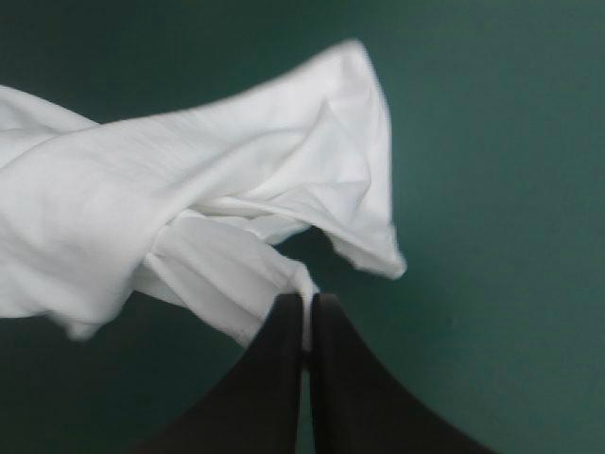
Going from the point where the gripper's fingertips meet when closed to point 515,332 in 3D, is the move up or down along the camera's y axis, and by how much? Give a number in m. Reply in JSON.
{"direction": "down", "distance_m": 0.045}

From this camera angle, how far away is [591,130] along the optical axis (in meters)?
0.28

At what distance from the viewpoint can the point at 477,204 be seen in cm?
29.4

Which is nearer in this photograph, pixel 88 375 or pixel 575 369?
pixel 575 369

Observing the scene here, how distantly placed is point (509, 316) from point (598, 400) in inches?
2.63

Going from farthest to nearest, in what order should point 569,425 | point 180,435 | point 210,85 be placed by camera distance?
point 210,85, point 569,425, point 180,435

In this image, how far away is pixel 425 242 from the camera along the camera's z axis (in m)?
0.30

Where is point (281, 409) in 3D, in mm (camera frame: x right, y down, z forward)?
(-3, 31, 70)

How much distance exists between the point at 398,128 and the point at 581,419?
205mm

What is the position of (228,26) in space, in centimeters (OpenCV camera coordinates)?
(-5.2, -12.7, 33.3)

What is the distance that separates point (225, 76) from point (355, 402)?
29.4cm

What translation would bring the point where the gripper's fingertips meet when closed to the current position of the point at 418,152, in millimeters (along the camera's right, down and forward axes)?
(74, -66, 180)

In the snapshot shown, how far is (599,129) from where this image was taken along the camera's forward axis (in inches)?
11.01

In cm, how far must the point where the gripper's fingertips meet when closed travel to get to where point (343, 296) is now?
19.0

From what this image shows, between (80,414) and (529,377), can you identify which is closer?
(529,377)

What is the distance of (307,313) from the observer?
0.11m

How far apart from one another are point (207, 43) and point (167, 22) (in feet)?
0.12

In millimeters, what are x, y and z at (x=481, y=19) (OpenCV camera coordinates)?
(113, -116, 296)

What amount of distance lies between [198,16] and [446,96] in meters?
0.18

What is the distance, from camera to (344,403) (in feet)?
0.24

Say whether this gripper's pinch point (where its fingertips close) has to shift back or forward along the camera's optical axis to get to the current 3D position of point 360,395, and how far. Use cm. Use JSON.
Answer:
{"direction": "back", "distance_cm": 4.8}

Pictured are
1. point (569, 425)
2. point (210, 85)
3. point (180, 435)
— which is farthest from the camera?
point (210, 85)

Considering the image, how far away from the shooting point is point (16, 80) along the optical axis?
14.45 inches

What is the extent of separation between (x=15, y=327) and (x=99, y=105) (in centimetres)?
17.6

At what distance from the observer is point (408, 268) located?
0.30m

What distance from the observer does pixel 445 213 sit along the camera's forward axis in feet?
0.98
